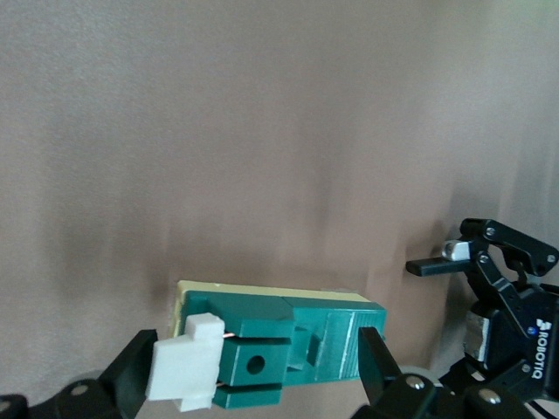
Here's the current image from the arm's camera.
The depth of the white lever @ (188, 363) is 12.9 centimeters.
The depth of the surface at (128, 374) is 12.0 centimeters.
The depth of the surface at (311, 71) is 19.6 centimeters.
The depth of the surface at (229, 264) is 18.7 centimeters.
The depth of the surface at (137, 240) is 16.6 centimeters.
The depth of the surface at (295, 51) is 19.0 centimeters.
